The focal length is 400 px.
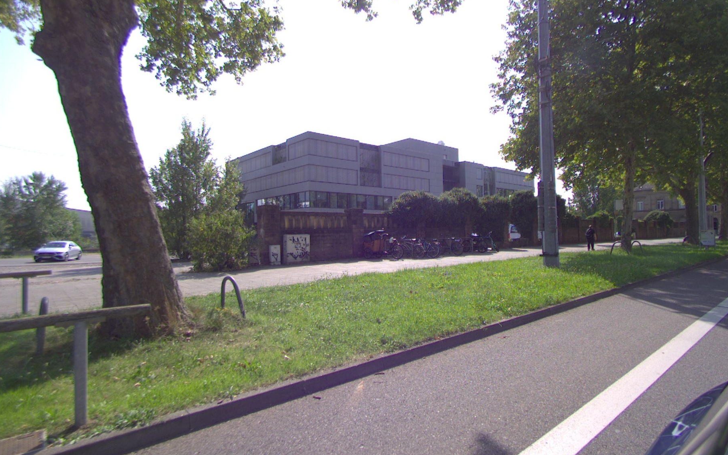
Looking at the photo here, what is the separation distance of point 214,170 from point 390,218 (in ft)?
40.5

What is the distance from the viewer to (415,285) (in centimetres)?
921

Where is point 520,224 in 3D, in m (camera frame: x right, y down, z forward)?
(12.59, -0.22, 32.08)

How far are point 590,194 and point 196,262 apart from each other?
79474 millimetres

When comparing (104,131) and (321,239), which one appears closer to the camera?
(104,131)

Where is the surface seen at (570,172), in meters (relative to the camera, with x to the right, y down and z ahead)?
(20.09, -5.17, 38.84)

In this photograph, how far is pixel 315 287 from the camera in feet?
29.5

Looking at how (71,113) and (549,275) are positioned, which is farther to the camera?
(549,275)

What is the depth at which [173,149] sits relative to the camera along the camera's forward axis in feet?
88.0

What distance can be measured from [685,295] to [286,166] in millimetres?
59163

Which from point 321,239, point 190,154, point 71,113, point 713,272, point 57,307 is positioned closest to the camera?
point 71,113

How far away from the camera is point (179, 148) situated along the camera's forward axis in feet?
87.7

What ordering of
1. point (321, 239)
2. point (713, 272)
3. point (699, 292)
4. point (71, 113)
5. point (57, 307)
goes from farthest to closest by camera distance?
point (321, 239) > point (713, 272) > point (699, 292) > point (57, 307) > point (71, 113)

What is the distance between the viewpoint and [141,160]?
523 centimetres

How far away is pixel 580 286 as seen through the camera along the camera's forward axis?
850cm

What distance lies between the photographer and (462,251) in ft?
68.3

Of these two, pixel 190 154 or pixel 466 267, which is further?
pixel 190 154

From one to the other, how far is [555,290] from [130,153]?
24.9 ft

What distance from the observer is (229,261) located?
48.5 ft

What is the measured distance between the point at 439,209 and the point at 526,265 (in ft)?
35.8

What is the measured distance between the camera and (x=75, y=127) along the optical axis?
485cm

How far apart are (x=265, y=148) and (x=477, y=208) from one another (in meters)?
50.1

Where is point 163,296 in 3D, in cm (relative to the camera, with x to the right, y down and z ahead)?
(-425, 142, 851)
